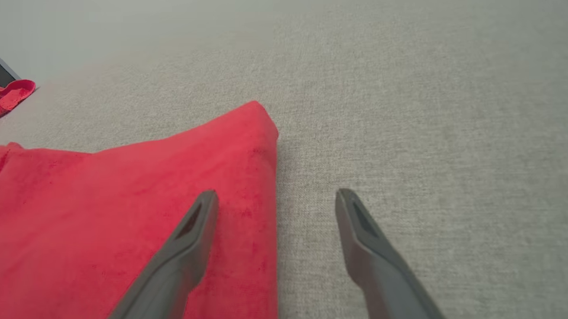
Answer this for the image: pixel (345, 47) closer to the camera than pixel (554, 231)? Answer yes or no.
no
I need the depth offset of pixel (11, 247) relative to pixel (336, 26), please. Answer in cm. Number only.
-11.1
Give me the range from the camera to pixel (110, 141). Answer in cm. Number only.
23.1
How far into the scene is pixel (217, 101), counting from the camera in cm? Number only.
21.6
